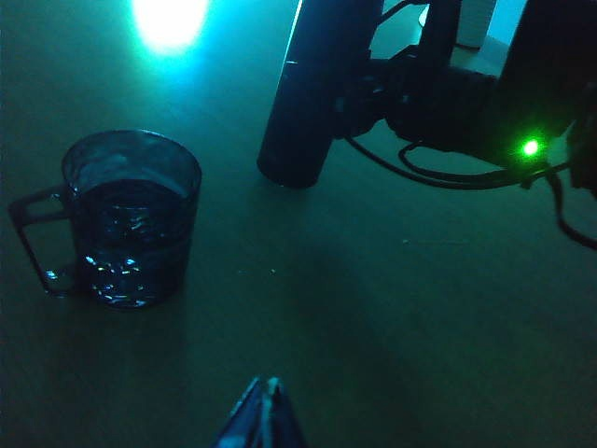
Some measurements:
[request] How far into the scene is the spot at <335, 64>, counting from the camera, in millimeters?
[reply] Roughly 329 millimeters.
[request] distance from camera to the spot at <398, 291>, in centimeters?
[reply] Roughly 36.8 centimeters.
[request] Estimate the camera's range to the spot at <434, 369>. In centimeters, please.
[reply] It's about 32.3 centimeters away.
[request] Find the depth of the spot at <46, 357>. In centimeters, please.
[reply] The depth is 25.0 centimeters.
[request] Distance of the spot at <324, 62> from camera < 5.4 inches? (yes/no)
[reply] no
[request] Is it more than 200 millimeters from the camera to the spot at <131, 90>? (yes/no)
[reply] yes
